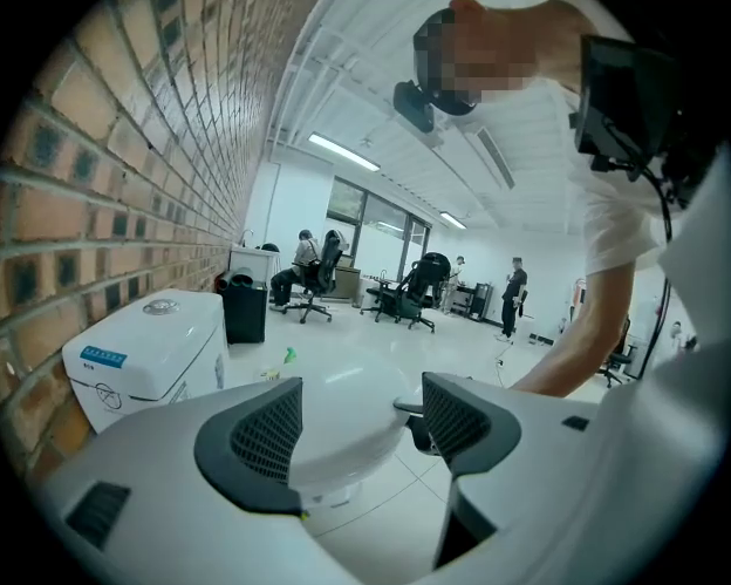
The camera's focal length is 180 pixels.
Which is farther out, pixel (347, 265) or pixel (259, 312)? pixel (347, 265)
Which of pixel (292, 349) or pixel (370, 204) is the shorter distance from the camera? pixel (292, 349)
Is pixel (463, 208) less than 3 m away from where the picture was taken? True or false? False.
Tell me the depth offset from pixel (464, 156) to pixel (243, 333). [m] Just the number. -0.62
